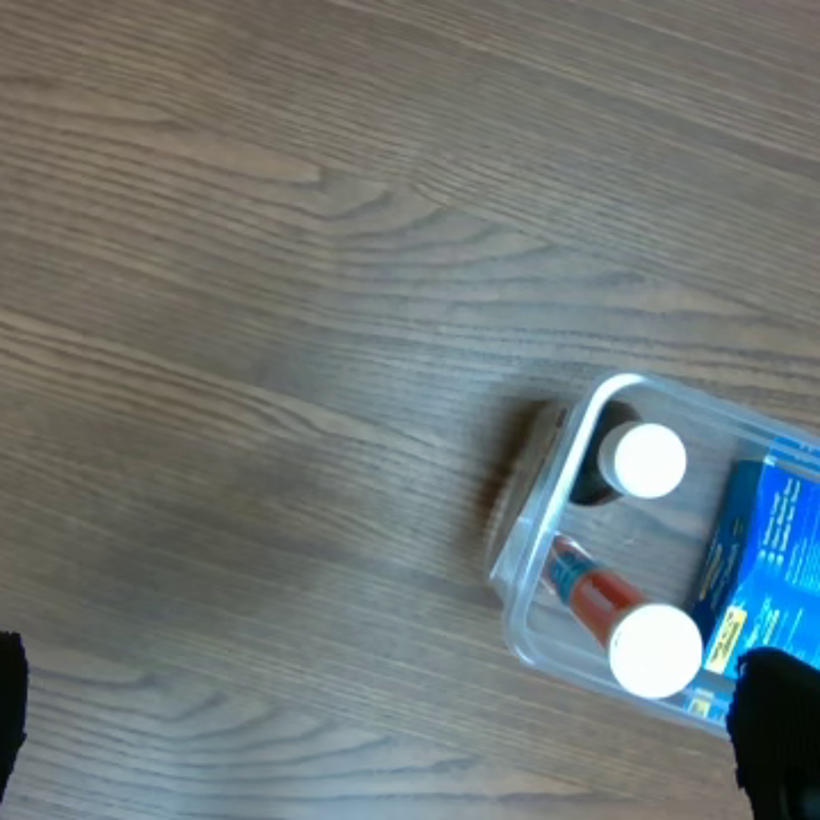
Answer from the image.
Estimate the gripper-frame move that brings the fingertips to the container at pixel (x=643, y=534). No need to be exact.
Go 15 centimetres to the right, 17 centimetres down and 27 centimetres forward.

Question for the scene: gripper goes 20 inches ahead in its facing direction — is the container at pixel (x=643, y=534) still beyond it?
no

